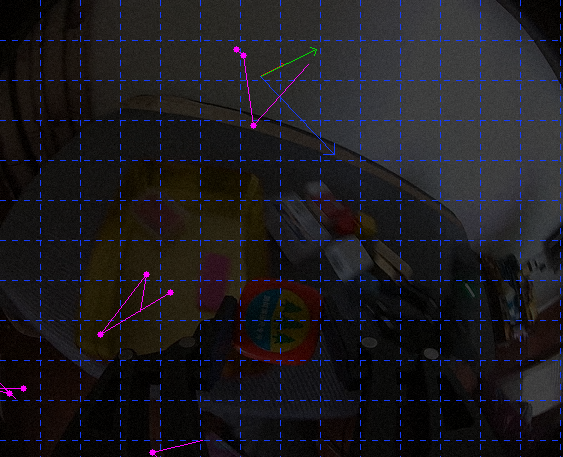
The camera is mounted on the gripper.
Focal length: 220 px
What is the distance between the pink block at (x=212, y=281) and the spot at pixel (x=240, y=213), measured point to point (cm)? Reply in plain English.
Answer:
roughly 11.2 centimeters
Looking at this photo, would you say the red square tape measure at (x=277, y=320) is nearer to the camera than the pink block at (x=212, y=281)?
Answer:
yes
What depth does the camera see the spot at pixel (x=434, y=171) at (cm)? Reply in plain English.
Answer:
Maybe 52.2 centimeters.
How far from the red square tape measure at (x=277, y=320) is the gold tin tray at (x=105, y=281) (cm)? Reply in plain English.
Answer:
Roughly 19.9 centimeters.
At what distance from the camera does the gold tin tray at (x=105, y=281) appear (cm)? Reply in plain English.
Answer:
I'd say 17.6 centimeters.
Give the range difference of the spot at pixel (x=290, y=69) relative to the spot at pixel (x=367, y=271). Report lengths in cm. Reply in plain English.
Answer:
The spot at pixel (x=290, y=69) is farther by 9.1 centimeters.
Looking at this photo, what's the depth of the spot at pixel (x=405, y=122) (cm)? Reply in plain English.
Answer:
Looks like 43.5 centimeters.
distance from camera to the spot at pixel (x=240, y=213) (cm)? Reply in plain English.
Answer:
Looks like 28.8 centimeters.
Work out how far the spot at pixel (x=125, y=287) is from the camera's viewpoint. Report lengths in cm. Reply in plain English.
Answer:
Approximately 18.9 centimeters.
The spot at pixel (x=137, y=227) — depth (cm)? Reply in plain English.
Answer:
It's 22.6 centimeters away.
